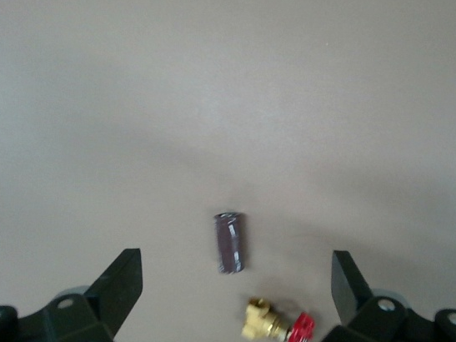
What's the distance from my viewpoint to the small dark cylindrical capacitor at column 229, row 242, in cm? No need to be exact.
~35 cm
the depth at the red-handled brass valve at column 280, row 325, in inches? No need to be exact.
~13 in
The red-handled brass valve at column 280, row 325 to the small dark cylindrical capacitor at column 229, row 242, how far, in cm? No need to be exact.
~10 cm
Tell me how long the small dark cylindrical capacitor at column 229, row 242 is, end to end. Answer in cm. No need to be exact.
~7 cm
